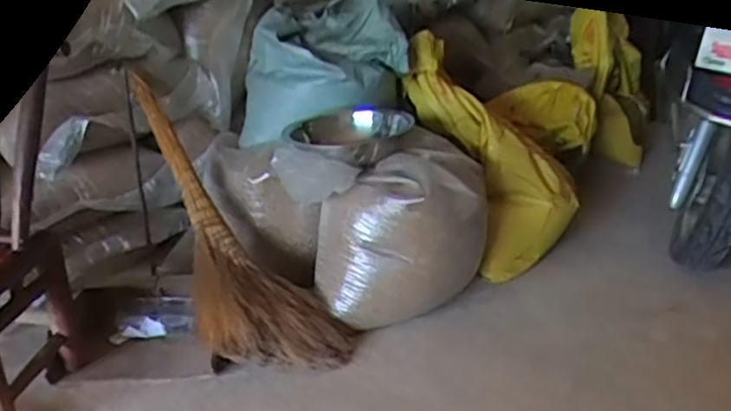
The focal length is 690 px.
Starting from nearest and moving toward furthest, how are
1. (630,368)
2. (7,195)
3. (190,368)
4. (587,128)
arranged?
(7,195) < (190,368) < (630,368) < (587,128)

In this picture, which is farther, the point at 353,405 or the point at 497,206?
the point at 497,206

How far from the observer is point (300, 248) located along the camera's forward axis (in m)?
1.556

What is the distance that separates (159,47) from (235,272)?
56.3cm

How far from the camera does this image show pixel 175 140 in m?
1.486

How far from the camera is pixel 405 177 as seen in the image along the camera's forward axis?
1.399 m

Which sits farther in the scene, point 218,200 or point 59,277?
point 218,200

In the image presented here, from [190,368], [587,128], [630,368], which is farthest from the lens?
[587,128]

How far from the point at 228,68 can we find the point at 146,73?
191 millimetres

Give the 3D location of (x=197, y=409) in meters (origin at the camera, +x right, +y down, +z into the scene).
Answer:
(-0.306, 0.373, 1.263)

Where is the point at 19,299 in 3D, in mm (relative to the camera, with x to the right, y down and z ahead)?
(-609, 165, 1216)

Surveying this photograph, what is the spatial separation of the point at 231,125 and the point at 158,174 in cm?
21.0

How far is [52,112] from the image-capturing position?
1.501m

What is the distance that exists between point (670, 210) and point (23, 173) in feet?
5.160

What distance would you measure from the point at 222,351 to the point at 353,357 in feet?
0.840

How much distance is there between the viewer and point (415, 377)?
1.297 m

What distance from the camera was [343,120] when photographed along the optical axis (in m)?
1.552

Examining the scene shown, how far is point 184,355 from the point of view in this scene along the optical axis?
53.95 inches

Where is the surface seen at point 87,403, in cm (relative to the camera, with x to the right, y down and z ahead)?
(-51.5, 36.6, 127.9)

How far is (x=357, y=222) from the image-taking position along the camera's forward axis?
136.7 centimetres

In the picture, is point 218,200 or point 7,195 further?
point 218,200

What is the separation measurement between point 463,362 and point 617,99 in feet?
3.757

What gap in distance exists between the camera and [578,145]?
6.803ft
